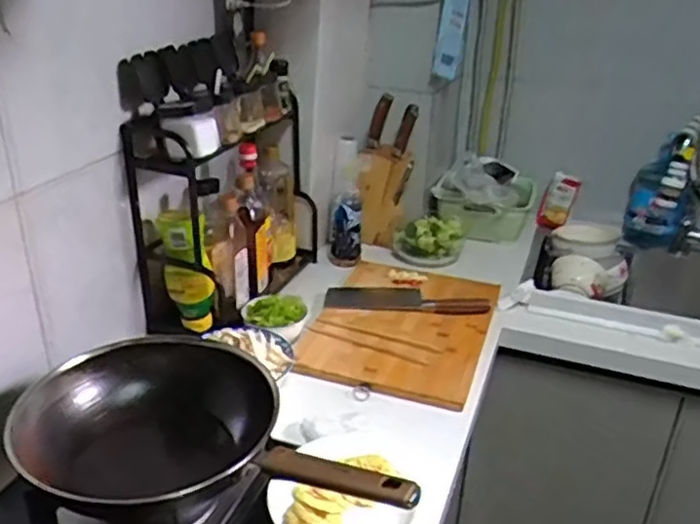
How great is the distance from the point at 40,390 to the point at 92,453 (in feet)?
0.33

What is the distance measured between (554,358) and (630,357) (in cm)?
13.2

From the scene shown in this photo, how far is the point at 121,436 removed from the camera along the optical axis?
2.827ft

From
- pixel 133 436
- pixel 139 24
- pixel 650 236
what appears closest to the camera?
pixel 133 436

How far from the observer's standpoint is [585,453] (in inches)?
55.46

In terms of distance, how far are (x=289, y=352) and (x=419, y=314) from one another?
290 millimetres

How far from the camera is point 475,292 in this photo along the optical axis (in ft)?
4.39

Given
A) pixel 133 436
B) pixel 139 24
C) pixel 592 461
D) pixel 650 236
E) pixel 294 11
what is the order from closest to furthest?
1. pixel 133 436
2. pixel 139 24
3. pixel 294 11
4. pixel 592 461
5. pixel 650 236

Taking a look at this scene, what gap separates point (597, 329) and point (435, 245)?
1.206 feet

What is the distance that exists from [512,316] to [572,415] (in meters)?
0.26

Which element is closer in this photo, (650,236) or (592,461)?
(592,461)

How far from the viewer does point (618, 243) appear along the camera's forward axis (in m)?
1.51

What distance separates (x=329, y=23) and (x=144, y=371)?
69.1cm

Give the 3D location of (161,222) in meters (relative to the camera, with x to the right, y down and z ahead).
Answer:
(-0.308, -0.065, 1.109)

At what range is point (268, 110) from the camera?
1195 millimetres

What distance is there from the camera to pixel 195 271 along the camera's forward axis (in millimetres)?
1122

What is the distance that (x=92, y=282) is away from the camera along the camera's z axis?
3.372 feet

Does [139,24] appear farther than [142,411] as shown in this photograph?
Yes

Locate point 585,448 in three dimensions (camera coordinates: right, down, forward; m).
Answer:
(0.487, 0.386, 1.403)

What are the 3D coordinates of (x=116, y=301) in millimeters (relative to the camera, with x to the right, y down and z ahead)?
(-372, 63, 1082)

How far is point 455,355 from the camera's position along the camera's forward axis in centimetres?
117.2

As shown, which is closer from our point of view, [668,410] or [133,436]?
[133,436]

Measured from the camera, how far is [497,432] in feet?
4.80
